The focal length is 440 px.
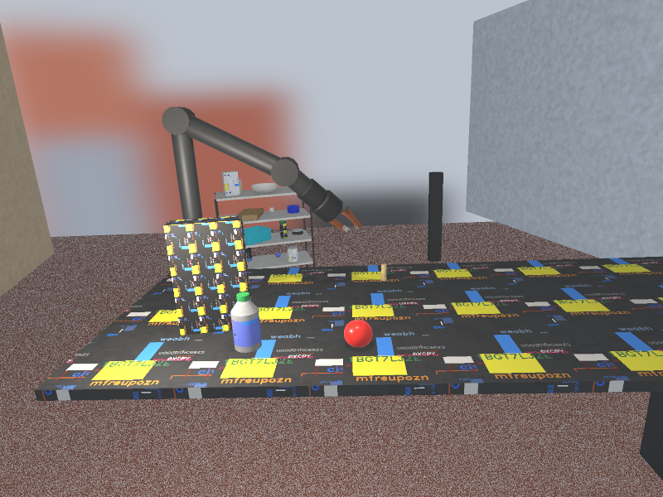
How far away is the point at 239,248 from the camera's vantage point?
111.4 cm

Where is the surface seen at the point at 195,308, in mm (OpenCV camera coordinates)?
(-353, 155, 1144)

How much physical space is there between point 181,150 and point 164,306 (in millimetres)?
481

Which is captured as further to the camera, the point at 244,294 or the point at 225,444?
the point at 225,444

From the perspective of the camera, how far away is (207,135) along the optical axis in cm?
117.3

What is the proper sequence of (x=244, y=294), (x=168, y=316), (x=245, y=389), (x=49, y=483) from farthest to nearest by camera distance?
(x=49, y=483) → (x=168, y=316) → (x=244, y=294) → (x=245, y=389)

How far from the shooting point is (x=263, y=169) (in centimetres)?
118.1

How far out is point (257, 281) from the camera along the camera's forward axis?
1527 millimetres

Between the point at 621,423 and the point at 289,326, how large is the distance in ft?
5.760

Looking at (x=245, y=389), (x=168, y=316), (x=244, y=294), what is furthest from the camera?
(x=168, y=316)

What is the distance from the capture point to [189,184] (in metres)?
1.225

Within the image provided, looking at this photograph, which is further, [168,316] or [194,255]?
[168,316]

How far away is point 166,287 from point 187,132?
579 mm

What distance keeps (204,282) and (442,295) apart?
2.280 feet

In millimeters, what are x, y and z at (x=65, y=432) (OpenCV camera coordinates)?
(-1280, 886, 2125)

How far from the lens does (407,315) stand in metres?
1.215

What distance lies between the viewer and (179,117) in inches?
45.73

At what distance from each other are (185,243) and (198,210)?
189mm

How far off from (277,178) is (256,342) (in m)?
0.423

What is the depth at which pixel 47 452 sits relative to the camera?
6.559 feet

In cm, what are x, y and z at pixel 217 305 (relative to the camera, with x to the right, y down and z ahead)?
(-29.6, 14.7, 114.9)

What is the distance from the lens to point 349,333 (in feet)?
3.391
